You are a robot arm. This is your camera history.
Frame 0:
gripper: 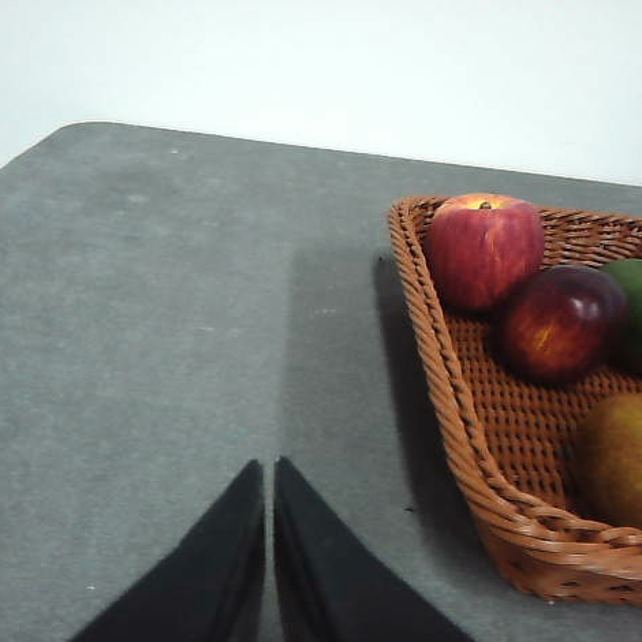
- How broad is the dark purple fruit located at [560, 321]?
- 2.7 inches
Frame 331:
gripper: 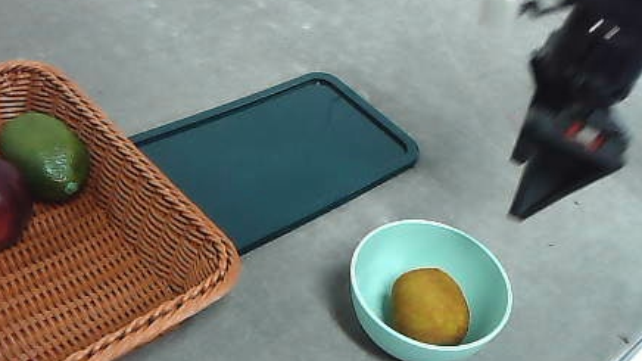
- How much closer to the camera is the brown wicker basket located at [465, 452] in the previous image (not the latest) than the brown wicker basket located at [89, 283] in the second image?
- 10.8 inches
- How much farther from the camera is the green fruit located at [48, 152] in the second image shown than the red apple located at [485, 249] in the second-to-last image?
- 5.5 inches
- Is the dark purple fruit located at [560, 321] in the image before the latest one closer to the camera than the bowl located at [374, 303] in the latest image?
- yes
